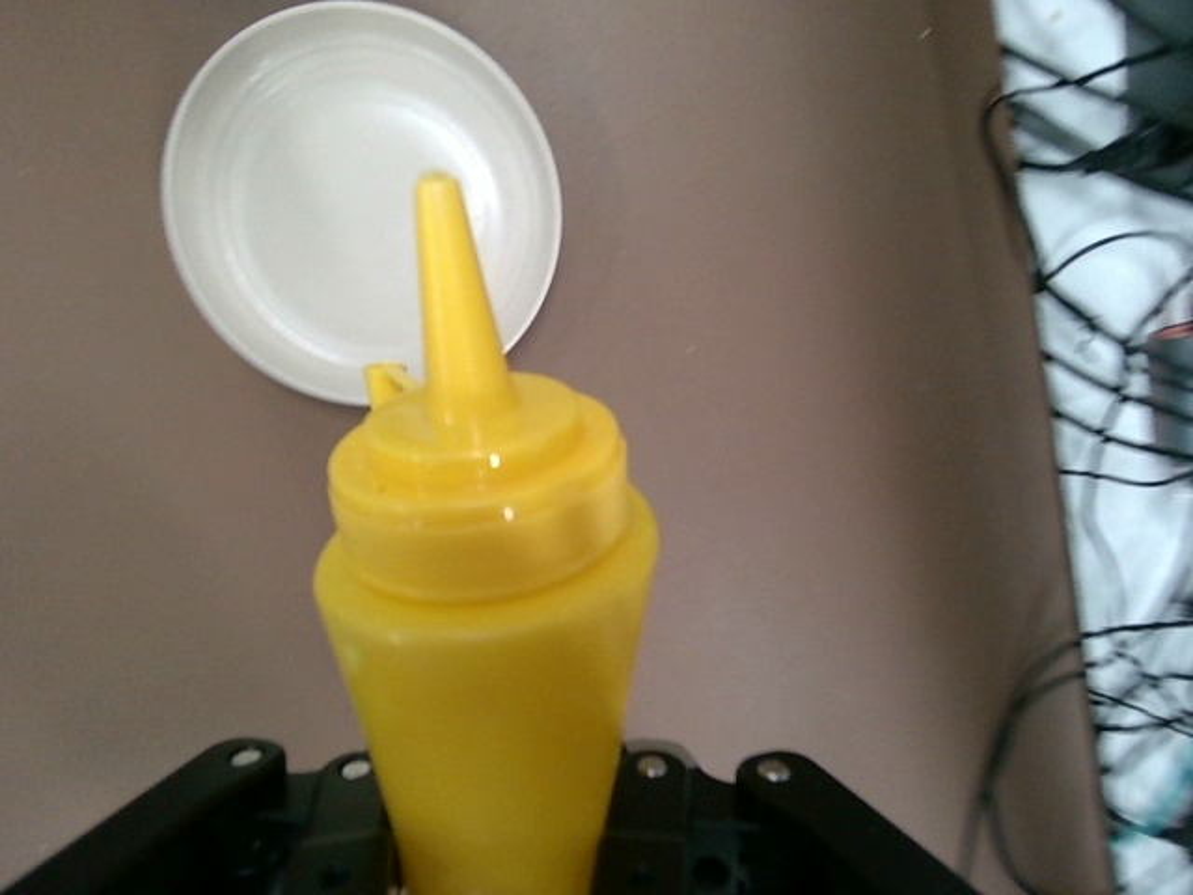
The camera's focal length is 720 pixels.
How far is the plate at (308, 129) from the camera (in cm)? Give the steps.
Physical span ≈ 20.2 cm
Edge pixels: (177, 264), (539, 123)
Apparent span = √((539 - 177)² + (264 - 123)²) = 388 px
Distance = focal length × physical span / apparent span = 720 × 20.2 / 388 = 37.5 cm
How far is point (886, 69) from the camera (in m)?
0.41
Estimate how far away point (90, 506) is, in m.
0.41
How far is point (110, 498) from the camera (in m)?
0.42
